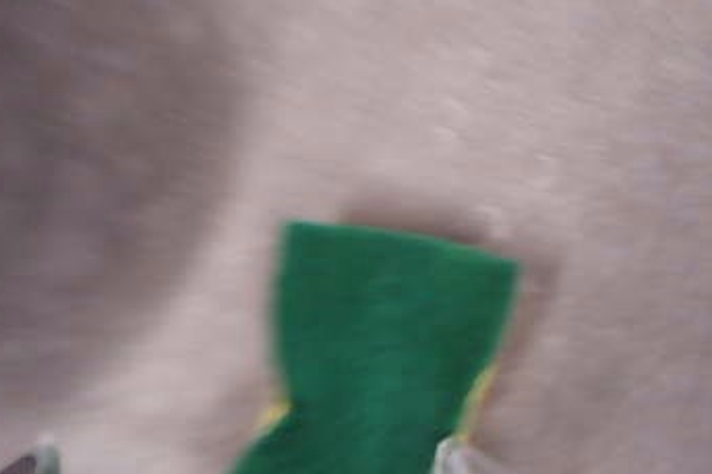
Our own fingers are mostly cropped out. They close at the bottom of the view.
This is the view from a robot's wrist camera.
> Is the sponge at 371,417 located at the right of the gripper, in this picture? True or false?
True
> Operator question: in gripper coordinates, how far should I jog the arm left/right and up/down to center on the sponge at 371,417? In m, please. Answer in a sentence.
Move 0.032 metres to the right and 0.050 metres down.
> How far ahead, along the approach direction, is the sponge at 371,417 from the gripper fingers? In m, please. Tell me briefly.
0.105 metres ahead.
